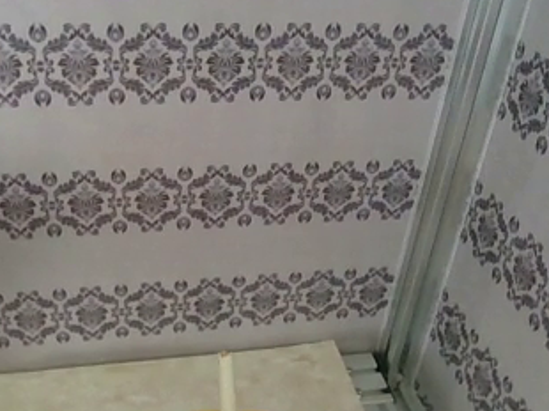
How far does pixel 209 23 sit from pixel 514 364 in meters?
0.386

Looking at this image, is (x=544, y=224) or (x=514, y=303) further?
(x=514, y=303)

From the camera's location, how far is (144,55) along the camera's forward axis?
55.4cm

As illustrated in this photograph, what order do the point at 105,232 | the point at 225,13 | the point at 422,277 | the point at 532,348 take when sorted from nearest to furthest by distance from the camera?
the point at 225,13 → the point at 532,348 → the point at 105,232 → the point at 422,277

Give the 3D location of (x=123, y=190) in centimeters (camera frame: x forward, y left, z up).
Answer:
(62.0, 13.7, 1.4)

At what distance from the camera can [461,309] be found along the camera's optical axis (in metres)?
0.696

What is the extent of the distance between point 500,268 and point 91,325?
39.4cm

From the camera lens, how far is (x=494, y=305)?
0.640 m

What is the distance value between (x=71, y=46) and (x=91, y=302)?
0.266 m

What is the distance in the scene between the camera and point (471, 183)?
0.657 metres

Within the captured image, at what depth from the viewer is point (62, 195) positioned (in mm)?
608

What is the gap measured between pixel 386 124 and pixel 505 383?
25.1cm

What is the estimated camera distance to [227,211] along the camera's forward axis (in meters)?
0.662

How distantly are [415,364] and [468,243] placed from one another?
182 mm

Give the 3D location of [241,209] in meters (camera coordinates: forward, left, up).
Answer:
(0.664, 0.032, -0.004)

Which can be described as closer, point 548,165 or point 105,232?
point 548,165

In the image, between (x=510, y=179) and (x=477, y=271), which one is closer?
(x=510, y=179)

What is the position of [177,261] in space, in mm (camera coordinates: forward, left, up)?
(680, 95, -54)

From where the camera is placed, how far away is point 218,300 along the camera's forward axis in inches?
28.40

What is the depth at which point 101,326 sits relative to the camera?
703 millimetres

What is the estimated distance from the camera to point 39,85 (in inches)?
21.49

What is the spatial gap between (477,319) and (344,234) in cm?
14.8

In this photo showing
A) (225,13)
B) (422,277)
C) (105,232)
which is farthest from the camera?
(422,277)
